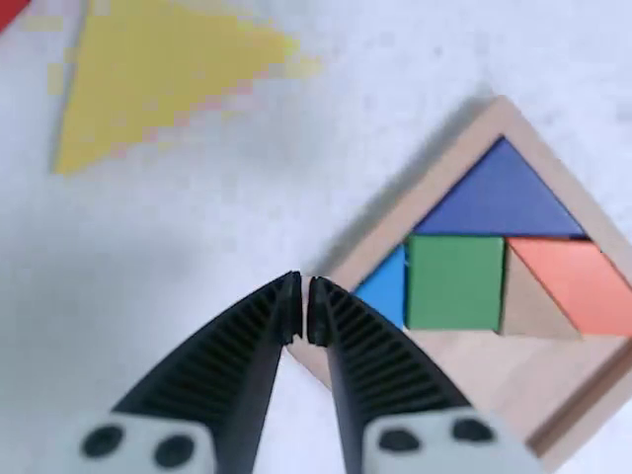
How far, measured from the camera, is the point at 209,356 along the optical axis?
95mm

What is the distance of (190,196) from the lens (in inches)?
6.40

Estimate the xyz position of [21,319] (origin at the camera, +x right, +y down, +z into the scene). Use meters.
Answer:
(-0.111, 0.030, 0.163)

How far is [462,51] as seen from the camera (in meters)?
0.164

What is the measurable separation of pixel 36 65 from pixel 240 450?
145 millimetres

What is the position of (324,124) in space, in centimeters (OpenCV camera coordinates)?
(0.0, -4.1, 16.3)

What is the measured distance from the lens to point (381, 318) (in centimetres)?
10.8

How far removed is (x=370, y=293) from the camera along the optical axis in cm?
16.1

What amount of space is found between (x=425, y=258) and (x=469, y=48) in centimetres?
7.8

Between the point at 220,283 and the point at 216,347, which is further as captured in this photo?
the point at 220,283

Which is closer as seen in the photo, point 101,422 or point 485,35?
point 101,422

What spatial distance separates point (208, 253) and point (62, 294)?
5.5 centimetres

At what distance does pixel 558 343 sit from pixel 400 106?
115mm

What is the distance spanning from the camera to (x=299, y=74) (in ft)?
0.523

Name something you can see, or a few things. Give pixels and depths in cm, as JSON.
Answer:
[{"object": "pale triangle", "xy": [533, 309], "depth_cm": 16.9}, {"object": "green square", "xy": [454, 281], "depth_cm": 16.2}]

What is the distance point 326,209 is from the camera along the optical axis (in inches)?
6.60

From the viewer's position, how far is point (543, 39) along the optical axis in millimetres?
166

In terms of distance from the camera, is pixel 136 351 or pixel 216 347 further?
pixel 136 351
